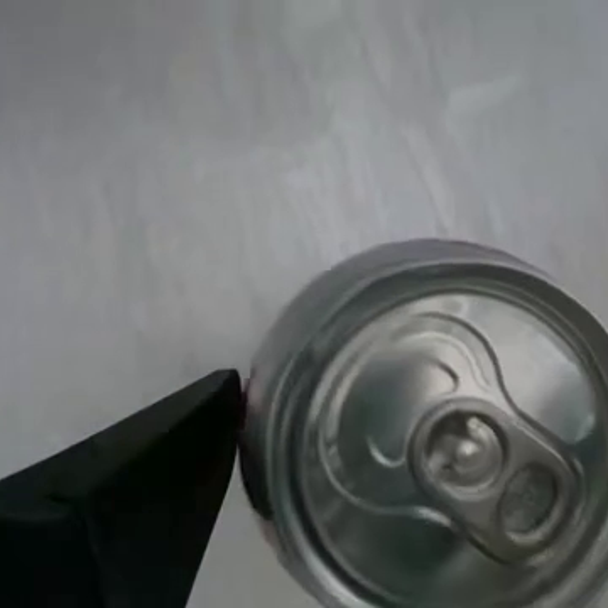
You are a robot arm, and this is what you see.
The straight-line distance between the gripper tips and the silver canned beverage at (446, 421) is 0.029 metres.
